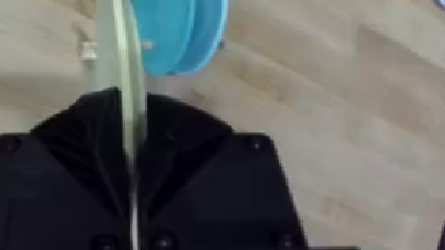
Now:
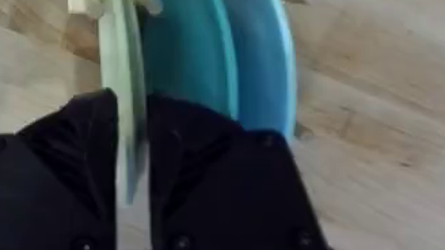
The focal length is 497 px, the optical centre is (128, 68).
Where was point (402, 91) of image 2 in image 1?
[273, 52]
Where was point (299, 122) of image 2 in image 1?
[216, 68]
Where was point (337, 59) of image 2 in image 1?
[235, 29]
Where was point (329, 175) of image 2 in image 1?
[236, 105]
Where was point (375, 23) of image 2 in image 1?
[254, 9]
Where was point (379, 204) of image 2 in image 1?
[267, 126]
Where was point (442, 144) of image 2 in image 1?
[299, 88]
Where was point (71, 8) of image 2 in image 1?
out of view
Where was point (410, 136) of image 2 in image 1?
[280, 81]
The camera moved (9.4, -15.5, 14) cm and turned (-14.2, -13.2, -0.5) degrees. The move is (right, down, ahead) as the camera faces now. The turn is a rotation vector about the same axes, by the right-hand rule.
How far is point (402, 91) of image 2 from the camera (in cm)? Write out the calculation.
In image 1: (273, 52)
Lens distortion: small
With the camera's turn undone = (273, 52) rotated by (14.2, 13.2, 0.5) degrees = (420, -82)
Disparity in y = -82 − 91 = -173 px
Pixels from centre = -82 − 68 = -150 px
Depth = (focal length × move down − pixels from centre × move ahead) ÷ disparity = (497 × (-15.5) − (-150) × 14) ÷ (-173) = (-7703.5 − (-2100)) ÷ (-173) = -5603.5 ÷ (-173) = 32.4 cm
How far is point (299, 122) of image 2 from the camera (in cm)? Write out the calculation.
In image 1: (216, 68)
Lens distortion: small
With the camera's turn undone = (216, 68) rotated by (14.2, 13.2, 0.5) degrees = (348, -62)
Disparity in y = -62 − 122 = -184 px
Pixels from centre = -62 − 68 = -130 px
Depth = (focal length × move down − pixels from centre × move ahead) ÷ disparity = (497 × (-15.5) − (-130) × 14) ÷ (-184) = (-7703.5 − (-1820)) ÷ (-184) = -5883.5 ÷ (-184) = 32.0 cm
